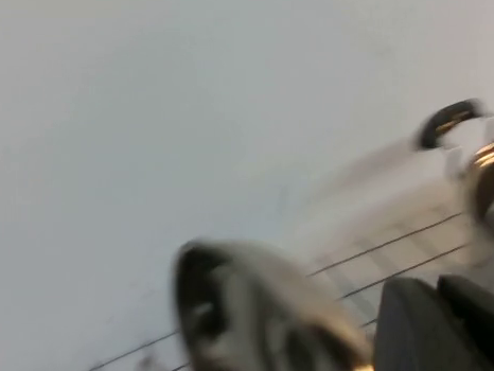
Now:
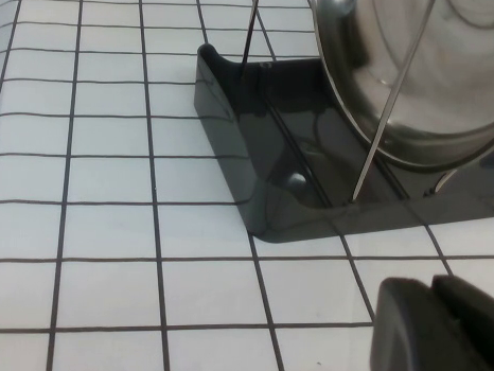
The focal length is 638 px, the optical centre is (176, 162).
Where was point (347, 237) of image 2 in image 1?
out of view
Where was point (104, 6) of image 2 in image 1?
out of view
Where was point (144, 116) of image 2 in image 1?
out of view
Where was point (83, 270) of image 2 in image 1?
out of view
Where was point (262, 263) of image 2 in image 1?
out of view
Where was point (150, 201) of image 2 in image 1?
out of view
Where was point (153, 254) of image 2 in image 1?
out of view
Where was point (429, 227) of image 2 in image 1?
out of view
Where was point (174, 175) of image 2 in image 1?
out of view
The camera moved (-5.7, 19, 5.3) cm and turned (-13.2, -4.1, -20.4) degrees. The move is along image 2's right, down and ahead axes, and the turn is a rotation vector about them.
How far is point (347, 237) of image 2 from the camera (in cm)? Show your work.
Match in image 1: out of view, so can't triangulate
Estimated depth ≈ 36.4 cm
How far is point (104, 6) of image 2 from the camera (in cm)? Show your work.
Match in image 1: out of view, so can't triangulate
Estimated depth ≈ 55.0 cm
